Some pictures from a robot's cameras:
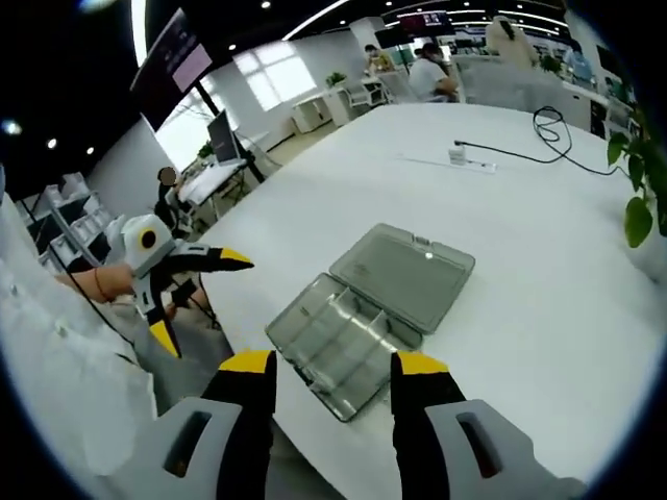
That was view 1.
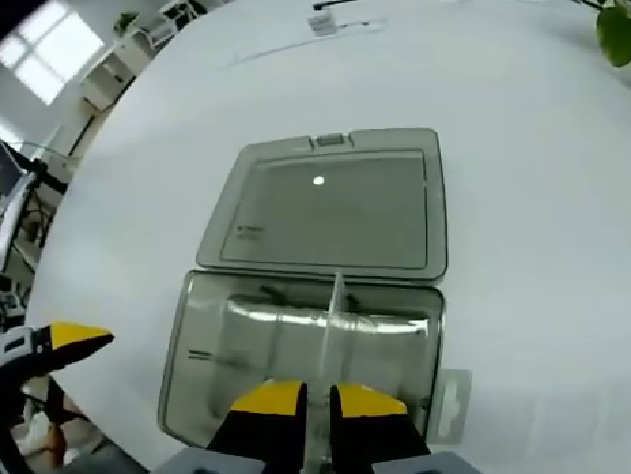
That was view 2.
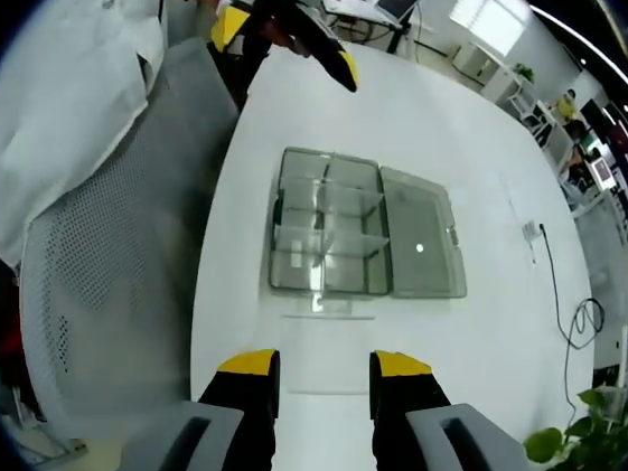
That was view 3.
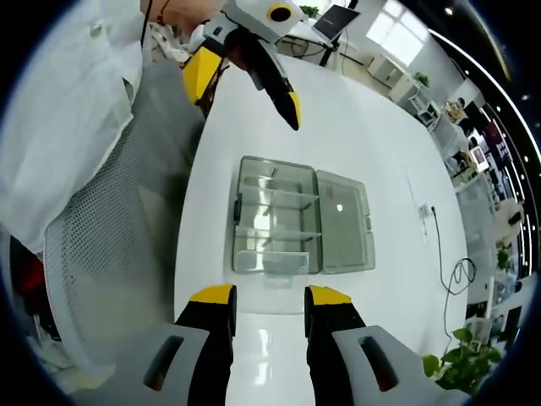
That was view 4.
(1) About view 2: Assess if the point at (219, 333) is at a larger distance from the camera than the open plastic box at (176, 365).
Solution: yes
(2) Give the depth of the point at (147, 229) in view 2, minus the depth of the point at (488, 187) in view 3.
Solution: -94 mm
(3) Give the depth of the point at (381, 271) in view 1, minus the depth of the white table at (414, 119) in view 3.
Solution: -145 mm
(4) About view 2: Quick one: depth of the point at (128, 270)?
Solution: 285 mm
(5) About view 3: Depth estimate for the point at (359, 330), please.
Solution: 238 mm
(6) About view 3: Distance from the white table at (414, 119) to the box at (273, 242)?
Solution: 419 mm
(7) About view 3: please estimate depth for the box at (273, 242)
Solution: 213 mm
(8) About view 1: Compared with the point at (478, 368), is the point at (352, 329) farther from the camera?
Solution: yes
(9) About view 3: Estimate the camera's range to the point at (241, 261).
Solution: 247 mm
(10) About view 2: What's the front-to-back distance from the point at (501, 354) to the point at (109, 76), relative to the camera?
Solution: 3042 mm
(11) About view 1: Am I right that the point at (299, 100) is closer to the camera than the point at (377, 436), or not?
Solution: no
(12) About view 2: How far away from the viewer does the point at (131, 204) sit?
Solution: 341 mm
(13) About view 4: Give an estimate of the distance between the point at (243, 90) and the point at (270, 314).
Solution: 483 mm
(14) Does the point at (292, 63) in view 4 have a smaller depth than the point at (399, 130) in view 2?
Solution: no
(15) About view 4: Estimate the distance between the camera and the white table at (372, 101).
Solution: 578 mm
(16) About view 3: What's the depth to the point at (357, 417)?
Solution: 195 mm
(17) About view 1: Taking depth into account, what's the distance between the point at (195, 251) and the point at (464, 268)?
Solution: 352 mm
